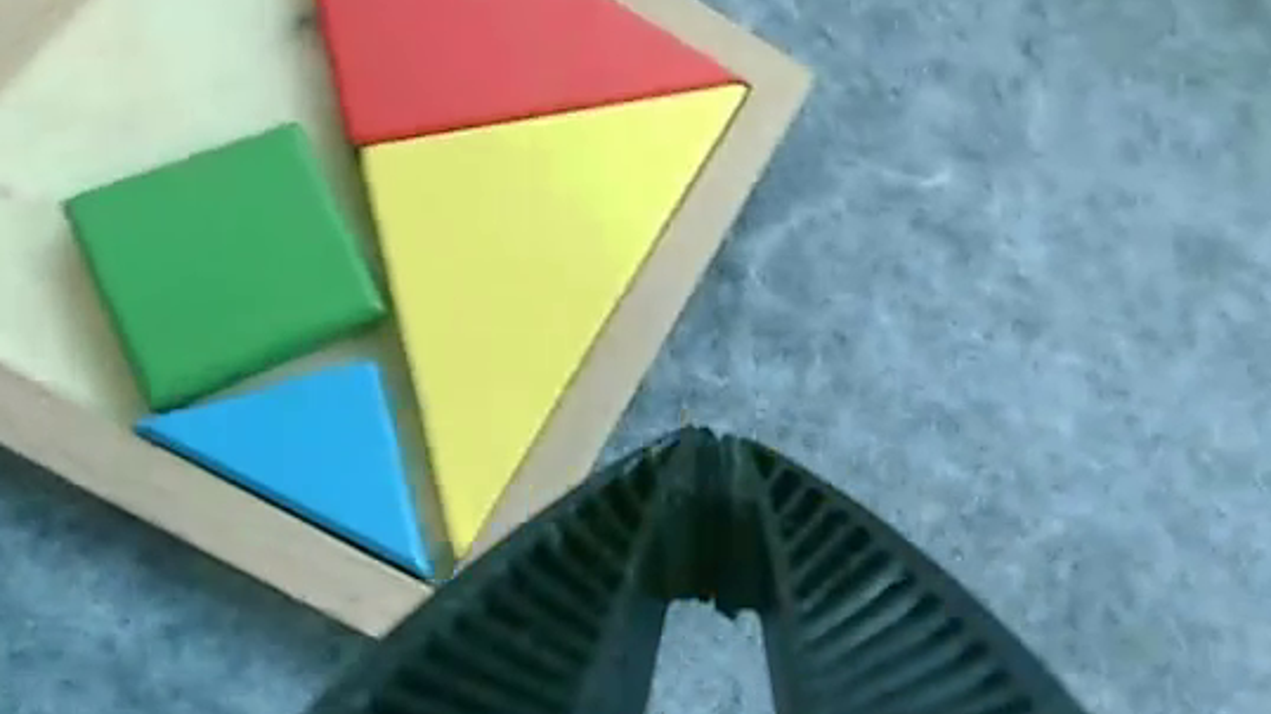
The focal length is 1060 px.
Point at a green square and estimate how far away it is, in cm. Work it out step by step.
Pixel: (227, 268)
Edge pixels: (183, 160), (270, 364)
Size in the image = √((270 − 183)² + (364 − 160)²) = 222 px
True size ≈ 3.4 cm
Distance from the camera = focal length × true size ÷ size in the image = 1060 × 3.4 ÷ 222 = 16.2 cm
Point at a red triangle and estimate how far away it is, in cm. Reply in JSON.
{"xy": [454, 27], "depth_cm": 18.2}
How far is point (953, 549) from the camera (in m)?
0.19
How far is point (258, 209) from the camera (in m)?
0.16
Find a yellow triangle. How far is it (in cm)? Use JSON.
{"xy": [516, 228], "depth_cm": 17.5}
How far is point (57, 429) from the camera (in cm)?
14.9
